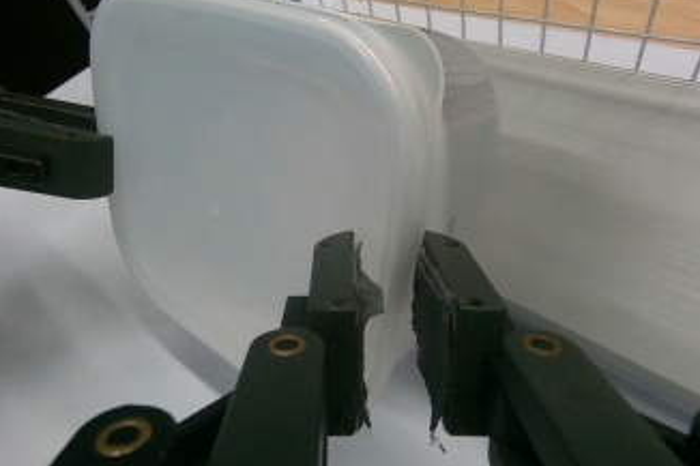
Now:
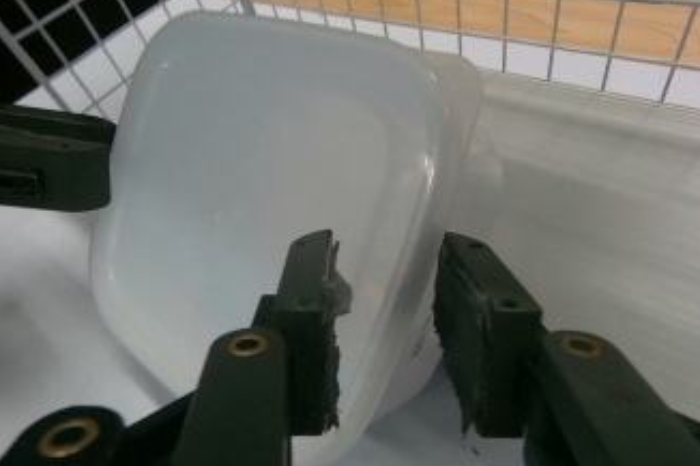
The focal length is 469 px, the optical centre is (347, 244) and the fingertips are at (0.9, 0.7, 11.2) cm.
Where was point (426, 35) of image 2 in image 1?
[467, 19]
